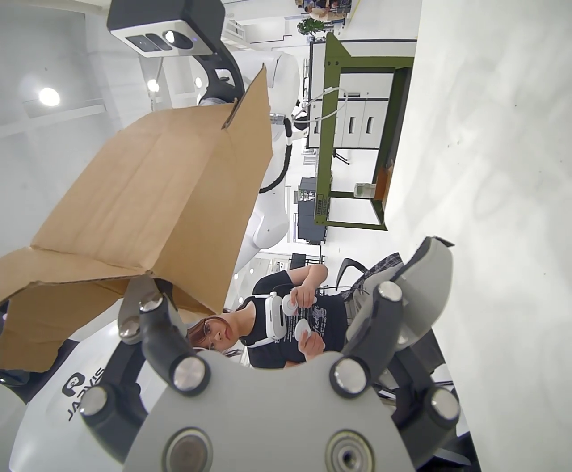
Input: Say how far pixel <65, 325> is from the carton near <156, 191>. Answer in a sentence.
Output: It comes to 0.103 meters.
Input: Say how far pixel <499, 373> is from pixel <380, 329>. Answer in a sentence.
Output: It comes to 0.241 meters.
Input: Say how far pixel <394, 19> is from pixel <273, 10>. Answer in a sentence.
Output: It comes to 3.309 meters.
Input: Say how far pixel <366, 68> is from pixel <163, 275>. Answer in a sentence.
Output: It comes to 0.841 meters.
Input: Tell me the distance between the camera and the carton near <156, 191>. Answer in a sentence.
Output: I'd say 0.095 meters.
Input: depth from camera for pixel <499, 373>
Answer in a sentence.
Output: Its depth is about 0.181 meters.
